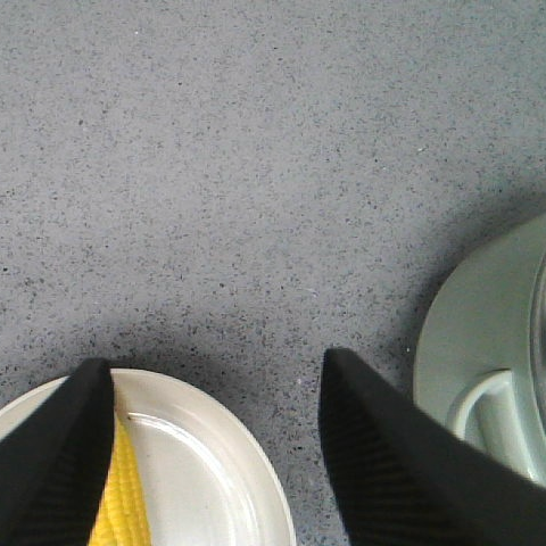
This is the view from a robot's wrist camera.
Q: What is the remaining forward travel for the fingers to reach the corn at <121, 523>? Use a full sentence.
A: The approach depth from the fingertips to the corn at <121, 523> is about 10.7 cm.
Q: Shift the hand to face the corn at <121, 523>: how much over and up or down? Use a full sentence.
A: For a straight-on approach to the corn at <121, 523>, shift the end effector 4.5 cm to the left and 15.2 cm down.
